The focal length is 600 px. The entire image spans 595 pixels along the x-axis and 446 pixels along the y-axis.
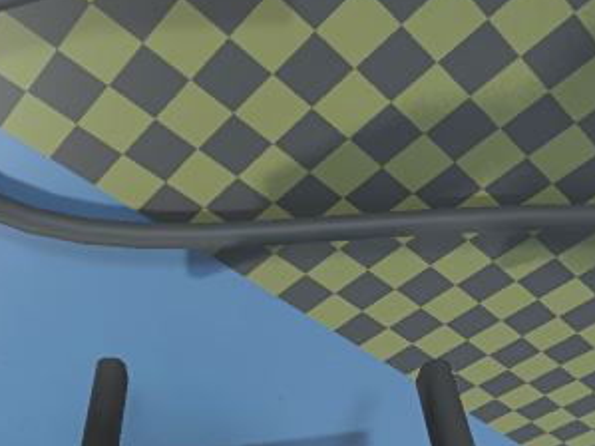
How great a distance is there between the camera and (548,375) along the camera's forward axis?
19.0 centimetres

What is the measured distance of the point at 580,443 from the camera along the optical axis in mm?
220

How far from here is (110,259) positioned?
138 millimetres

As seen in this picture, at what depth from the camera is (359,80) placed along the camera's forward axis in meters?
0.117

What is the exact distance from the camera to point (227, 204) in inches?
5.19

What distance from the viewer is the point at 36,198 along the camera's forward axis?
12.4cm

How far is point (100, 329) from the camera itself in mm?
154

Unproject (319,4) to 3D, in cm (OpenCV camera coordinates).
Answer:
(0.3, -3.8, 10.6)

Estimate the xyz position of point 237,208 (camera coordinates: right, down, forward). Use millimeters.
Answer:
(-14, -3, 133)

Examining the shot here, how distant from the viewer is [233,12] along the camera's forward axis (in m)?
0.105

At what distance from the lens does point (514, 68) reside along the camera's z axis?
120 mm
